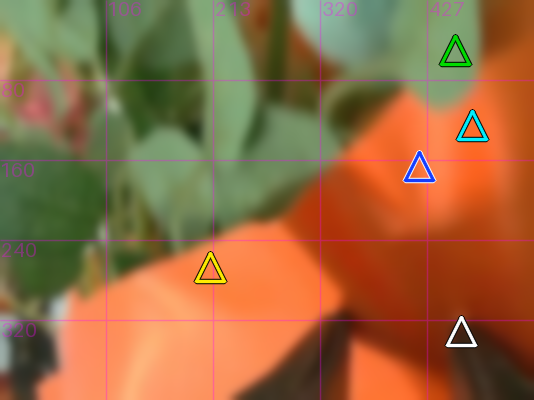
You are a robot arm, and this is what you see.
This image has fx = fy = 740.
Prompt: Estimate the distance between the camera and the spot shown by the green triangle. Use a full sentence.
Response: Measured from the camera, the spot shown by the green triangle is 10.9 cm away.

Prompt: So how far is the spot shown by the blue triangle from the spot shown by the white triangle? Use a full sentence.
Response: The spot shown by the blue triangle and the spot shown by the white triangle are 3.0 cm apart.

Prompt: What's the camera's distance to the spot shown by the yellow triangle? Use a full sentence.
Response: The depth of the spot shown by the yellow triangle is 17.4 cm.

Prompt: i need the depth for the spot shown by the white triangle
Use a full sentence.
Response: From the lens, the spot shown by the white triangle is about 12.8 cm away.

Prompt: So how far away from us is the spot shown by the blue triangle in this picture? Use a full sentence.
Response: The estimated depth of the spot shown by the blue triangle from the camera is 12.6 cm.

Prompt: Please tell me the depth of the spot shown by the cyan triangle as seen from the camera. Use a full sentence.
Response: The range from the camera to the spot shown by the cyan triangle is 11.7 cm.

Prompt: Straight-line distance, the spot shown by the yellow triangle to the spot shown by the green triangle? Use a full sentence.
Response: The real-world distance between the spot shown by the yellow triangle and the spot shown by the green triangle is approximately 8.6 cm.

